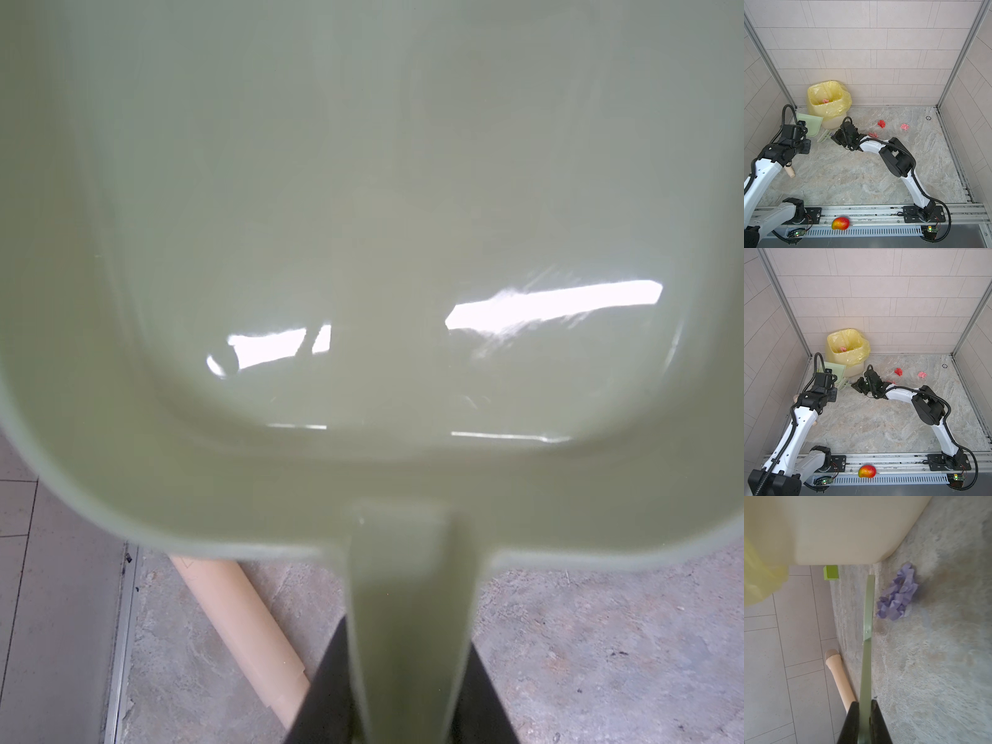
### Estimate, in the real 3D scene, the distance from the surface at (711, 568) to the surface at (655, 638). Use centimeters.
5 centimeters

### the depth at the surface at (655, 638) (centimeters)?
24 centimeters

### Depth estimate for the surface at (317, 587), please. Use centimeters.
29 centimeters

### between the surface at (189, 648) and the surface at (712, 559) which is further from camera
the surface at (189, 648)

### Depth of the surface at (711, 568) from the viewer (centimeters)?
24 centimeters

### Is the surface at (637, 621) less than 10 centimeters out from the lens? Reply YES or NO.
NO

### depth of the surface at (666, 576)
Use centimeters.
24 centimeters

